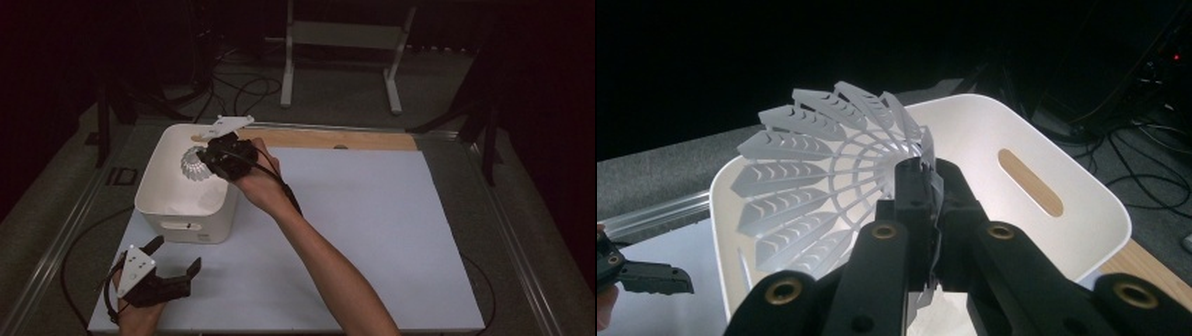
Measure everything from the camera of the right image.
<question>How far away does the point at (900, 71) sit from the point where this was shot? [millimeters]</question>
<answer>I'd say 1340 mm.</answer>
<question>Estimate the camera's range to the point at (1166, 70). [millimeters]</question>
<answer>The point at (1166, 70) sits about 1424 mm away.</answer>
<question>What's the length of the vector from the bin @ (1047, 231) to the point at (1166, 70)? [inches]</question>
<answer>roughly 66.9 in</answer>
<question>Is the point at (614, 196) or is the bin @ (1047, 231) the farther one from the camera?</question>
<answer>The farther one is the point at (614, 196).</answer>
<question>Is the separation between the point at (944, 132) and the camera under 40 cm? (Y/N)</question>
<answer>Y</answer>
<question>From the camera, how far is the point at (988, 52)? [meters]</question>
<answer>About 1.373 m from the camera.</answer>
